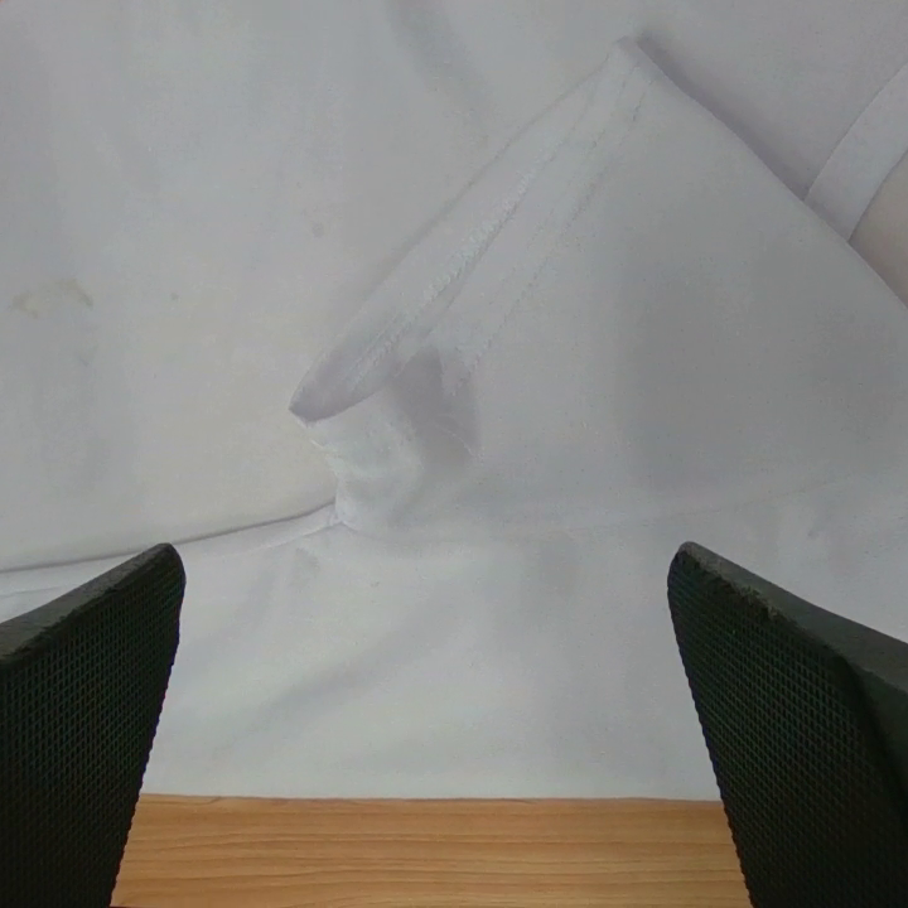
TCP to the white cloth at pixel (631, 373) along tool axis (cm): 8.9
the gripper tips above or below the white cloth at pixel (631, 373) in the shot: below
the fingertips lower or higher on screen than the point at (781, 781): higher
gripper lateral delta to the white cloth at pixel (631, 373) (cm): right by 5.9
